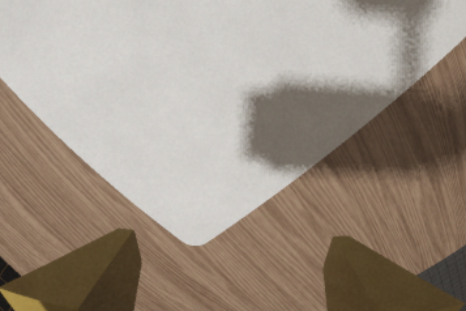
[INFO] the spot at pixel (196,167) ahead of fingertips along the gripper's pointing direction: 11.7 cm
[INFO] left/right shift for the spot at pixel (196,167): Left: 3.0 cm
